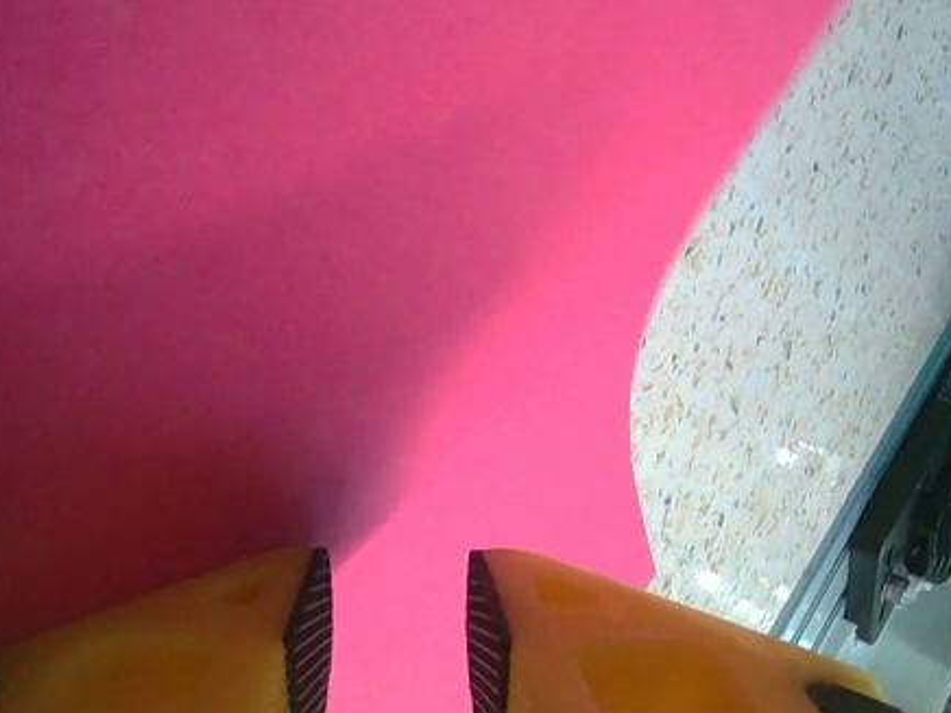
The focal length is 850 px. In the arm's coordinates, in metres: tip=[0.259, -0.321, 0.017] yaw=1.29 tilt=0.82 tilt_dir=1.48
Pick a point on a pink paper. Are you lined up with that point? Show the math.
Pink paper: at (345, 151)
Going straight down, the gripper lands at: (354, 561)
Offset right in the picture ≈ -0.002 m
Offset up in the picture ≈ 0.048 m
Picture right, in the arm's axes = (cos(yaw), sin(yaw)) = (cos(1.29), sin(1.29)) = (0.277, 0.961)
Picture up, in the arm's axes = (-sin(yaw), cos(yaw)) = (-0.961, 0.277)
Move = offset right · picture right + offset up · picture up = -0.002 · (0.277, 0.961) + 0.048 · (-0.961, 0.277) = (-0.047, 0.011) m
Target = tip + move = (0.259, -0.321) + (-0.047, 0.011) = (0.212, -0.310) m
Distance to move = √((-0.047)² + 0.011²) = 0.048 m
Lined up (within 0.02 m)? 0.048 ≥ 0.02, so no
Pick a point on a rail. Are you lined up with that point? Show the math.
Rail: at (928, 397)
Going straight down, the gripper lands at: (354, 561)
Offset right in the picture ≈ 0.300 m
Offset up in the picture ≈ -0.089 m (as if seen from straight overhead; perspective puts the point's pixel above the landing spot)
Picture right, in the arm's axes = (cos(yaw), sin(yaw)) = (cos(1.29), sin(1.29)) = (0.277, 0.961)
Picture up, in the arm's axes = (-sin(yaw), cos(yaw)) = (-0.961, 0.277)
Move = offset right · picture right + offset up · picture up = 0.300 · (0.277, 0.961) + (-0.089) · (-0.961, 0.277) = (0.169, 0.264) m
Target = tip + move = (0.259, -0.321) + (0.169, 0.264) = (0.428, -0.057) m
Distance to move = √(0.169² + 0.264²) = 0.313 m
Lined up (within 0.02 m)? 0.313 ≥ 0.02, so no
